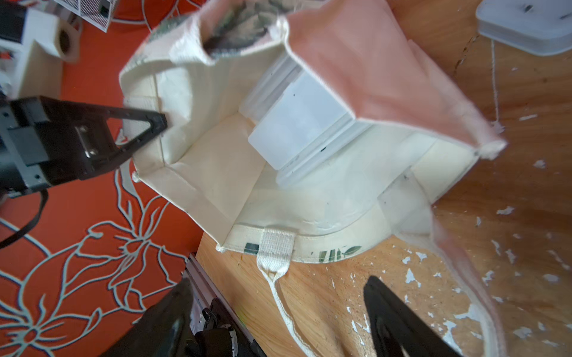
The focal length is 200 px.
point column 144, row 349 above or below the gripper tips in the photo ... below
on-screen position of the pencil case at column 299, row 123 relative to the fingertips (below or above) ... above
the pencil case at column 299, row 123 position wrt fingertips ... 2.3 centimeters right / 3.0 centimeters up / 18.5 centimeters forward
